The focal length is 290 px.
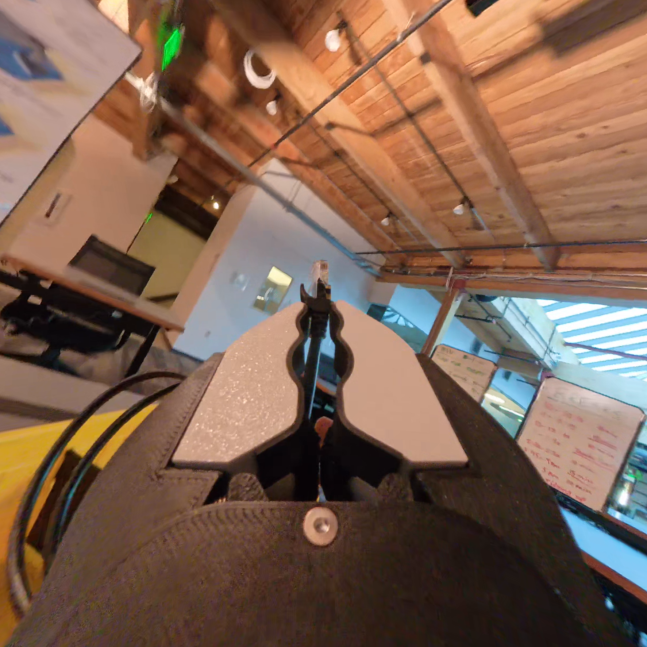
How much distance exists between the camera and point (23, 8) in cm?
40.9

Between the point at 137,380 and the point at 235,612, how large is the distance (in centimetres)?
28.3

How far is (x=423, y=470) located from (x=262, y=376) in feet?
0.16

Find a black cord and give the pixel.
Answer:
(313, 360)

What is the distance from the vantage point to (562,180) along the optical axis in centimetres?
283.0

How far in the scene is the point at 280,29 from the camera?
2.65 meters

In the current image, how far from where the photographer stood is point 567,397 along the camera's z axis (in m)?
0.95

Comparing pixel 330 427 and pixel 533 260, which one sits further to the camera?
pixel 533 260

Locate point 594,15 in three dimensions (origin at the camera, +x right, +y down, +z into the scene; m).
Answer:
(1.596, -1.816, 1.757)

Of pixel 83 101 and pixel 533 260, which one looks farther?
pixel 533 260

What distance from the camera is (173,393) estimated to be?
0.261 feet

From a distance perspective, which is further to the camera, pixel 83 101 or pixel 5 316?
pixel 5 316

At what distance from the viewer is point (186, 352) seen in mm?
4570

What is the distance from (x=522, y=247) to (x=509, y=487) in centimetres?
401.2

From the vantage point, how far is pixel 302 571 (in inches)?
1.75

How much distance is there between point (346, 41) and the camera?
2.55m

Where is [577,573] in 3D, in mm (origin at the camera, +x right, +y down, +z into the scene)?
(41, 41, 49)

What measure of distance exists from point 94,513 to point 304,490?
0.06 metres
